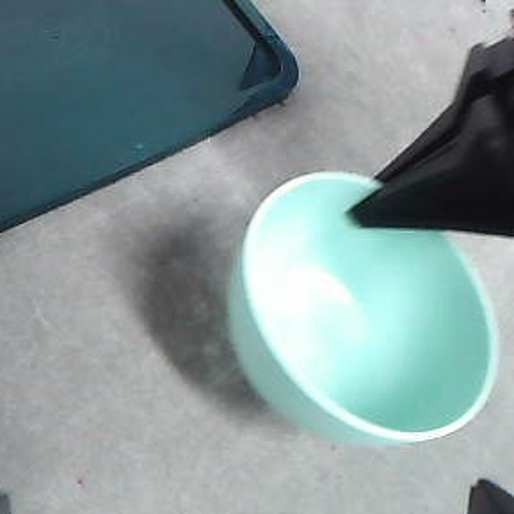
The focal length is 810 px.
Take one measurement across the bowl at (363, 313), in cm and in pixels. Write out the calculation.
Real size ≈ 12.0 cm
Edge pixels: (244, 234), (477, 412)
Size in pixels = √((477 - 244)² + (412 - 234)²) = 293 px
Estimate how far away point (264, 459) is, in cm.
36.7
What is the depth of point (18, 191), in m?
0.368
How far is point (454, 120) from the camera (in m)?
0.349
